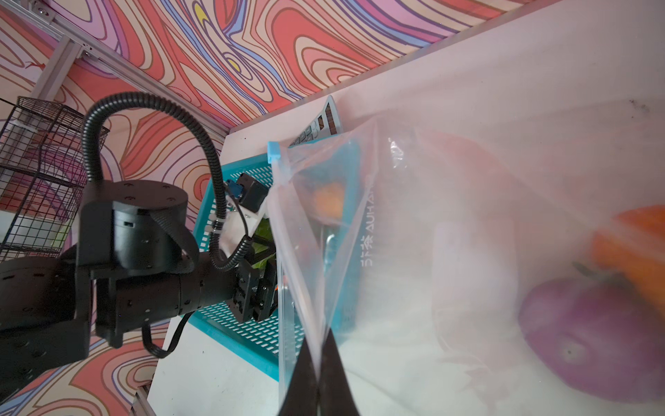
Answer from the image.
Of the point at x=576, y=387 and the zip-top bag @ x=468, y=172, the camera is closer to the point at x=576, y=387.
distance from the zip-top bag @ x=468, y=172 to the point at x=489, y=257 is roughly 9.7 cm
From the viewpoint of this photo, the point at x=232, y=83 is 59.5 cm away.
The point at x=232, y=83 and the point at x=510, y=334 are 68.6 cm apart.
Of the point at x=101, y=283 and the point at x=357, y=54, the more remote from the camera is the point at x=357, y=54.
